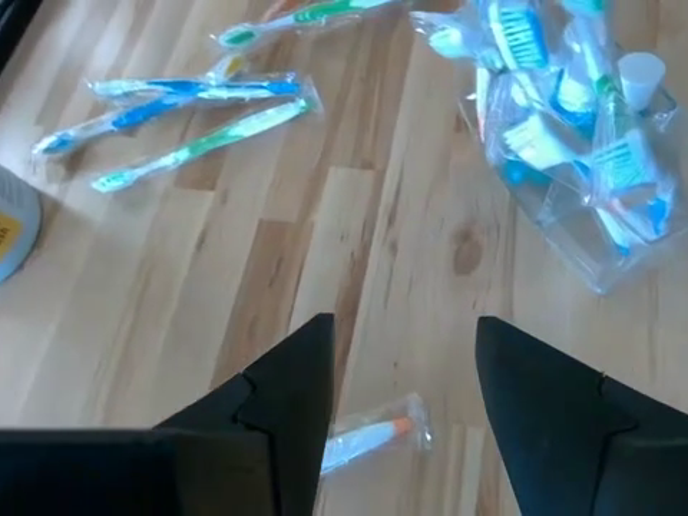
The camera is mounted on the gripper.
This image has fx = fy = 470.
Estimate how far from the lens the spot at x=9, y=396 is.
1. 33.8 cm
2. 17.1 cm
1
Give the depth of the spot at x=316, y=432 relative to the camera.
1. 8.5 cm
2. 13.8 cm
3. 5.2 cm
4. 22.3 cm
1
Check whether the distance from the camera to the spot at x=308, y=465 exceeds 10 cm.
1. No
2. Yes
1
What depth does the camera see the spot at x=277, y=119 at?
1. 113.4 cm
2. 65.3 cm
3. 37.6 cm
3
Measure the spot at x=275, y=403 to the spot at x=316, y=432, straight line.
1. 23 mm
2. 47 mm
1
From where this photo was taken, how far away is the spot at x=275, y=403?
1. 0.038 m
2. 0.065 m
2
